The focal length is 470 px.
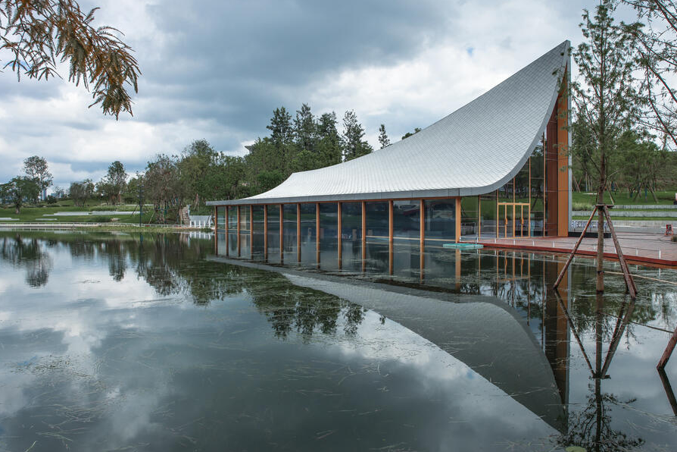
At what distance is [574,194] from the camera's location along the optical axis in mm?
69008

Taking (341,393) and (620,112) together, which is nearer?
(341,393)

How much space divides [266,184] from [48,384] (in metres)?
38.7

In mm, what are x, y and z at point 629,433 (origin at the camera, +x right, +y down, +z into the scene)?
(2144, 1525, 3436)

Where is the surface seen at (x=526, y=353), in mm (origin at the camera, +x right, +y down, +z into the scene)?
(2110, 1431, 5251)

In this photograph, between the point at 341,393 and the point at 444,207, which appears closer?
the point at 341,393

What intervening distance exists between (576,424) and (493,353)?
1.72 metres

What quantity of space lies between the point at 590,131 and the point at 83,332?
9730 millimetres

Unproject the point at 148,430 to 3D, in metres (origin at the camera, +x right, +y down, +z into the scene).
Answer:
(-1.44, 1.54, 3.58)

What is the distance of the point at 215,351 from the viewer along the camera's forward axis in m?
5.50

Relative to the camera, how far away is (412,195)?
19169mm

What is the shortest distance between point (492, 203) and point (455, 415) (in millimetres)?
18222

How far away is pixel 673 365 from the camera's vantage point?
494 cm

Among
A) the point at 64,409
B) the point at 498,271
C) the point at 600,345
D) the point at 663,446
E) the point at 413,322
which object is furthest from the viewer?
the point at 498,271

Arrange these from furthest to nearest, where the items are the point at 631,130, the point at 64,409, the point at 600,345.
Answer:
the point at 631,130 > the point at 600,345 > the point at 64,409

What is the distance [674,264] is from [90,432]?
14.2 meters

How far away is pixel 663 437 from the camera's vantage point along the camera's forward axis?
338 cm

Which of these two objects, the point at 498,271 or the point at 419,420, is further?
the point at 498,271

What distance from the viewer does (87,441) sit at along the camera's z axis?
3424mm

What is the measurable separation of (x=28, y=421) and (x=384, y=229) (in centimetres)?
2016

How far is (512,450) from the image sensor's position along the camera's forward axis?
10.5 ft

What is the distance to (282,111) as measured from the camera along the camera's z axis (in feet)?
236

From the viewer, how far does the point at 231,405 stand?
399 centimetres
